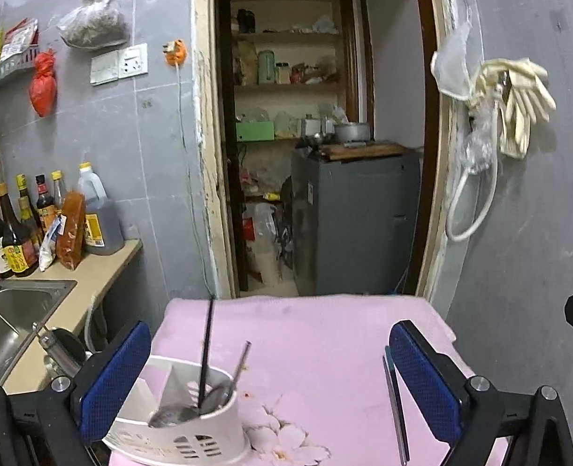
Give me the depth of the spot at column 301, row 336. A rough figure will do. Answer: That's 42 cm.
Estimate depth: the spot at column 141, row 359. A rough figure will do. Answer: 9 cm from the camera.
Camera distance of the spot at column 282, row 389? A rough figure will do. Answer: Its depth is about 33 cm.
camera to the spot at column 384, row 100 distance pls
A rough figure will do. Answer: 147 cm, roughly.
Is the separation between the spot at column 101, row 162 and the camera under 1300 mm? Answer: yes
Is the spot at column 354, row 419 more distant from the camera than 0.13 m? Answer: yes
